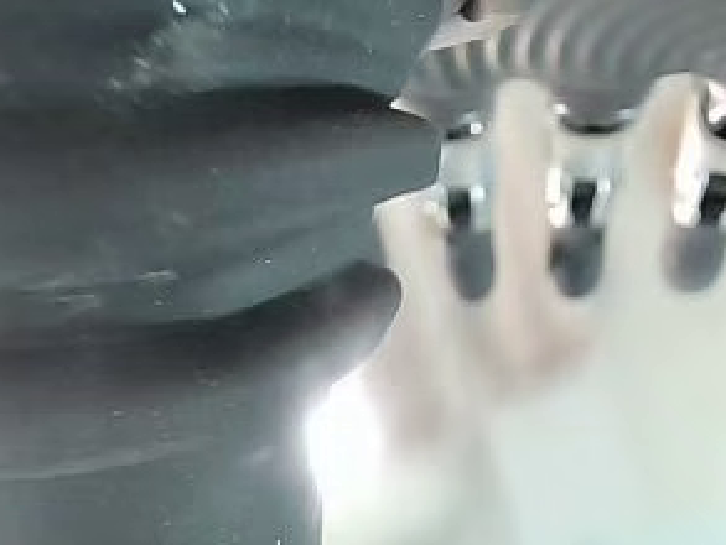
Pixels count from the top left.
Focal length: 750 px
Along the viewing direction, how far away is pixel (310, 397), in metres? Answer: Maybe 0.06 m.
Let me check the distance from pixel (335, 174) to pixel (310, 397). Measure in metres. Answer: approx 0.02 m
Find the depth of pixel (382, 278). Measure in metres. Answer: I'd say 0.08 m.
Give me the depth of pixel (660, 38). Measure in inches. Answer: Its depth is about 4 in.
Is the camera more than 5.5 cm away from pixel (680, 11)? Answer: Yep.
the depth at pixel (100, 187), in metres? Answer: It's 0.05 m away.
